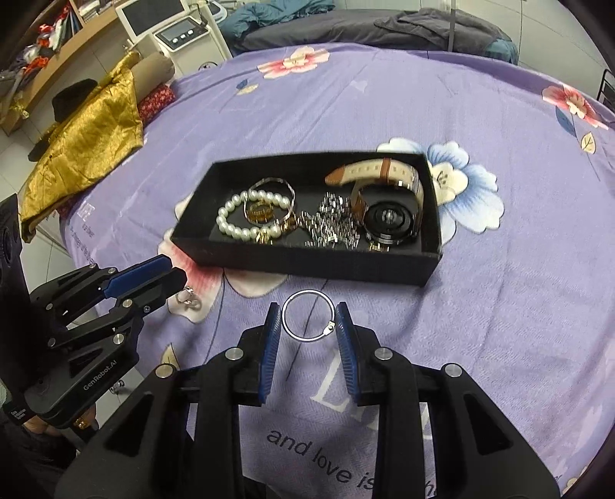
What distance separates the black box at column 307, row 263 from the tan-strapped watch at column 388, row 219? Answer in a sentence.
From the black box at column 307, row 263 to the tan-strapped watch at column 388, row 219 it is 0.073 meters.
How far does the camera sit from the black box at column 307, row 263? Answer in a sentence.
The camera sees the black box at column 307, row 263 at a depth of 0.155 meters.
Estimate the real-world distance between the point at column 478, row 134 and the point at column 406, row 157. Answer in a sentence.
Taking depth into account, the point at column 478, row 134 and the point at column 406, row 157 are 0.142 meters apart.
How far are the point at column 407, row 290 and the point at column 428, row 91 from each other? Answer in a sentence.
The point at column 407, row 290 and the point at column 428, row 91 sit about 0.305 meters from each other.
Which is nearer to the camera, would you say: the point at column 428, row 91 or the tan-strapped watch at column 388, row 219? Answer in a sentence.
In this photo, of the point at column 428, row 91 and the tan-strapped watch at column 388, row 219, the one closer to the camera is the tan-strapped watch at column 388, row 219.
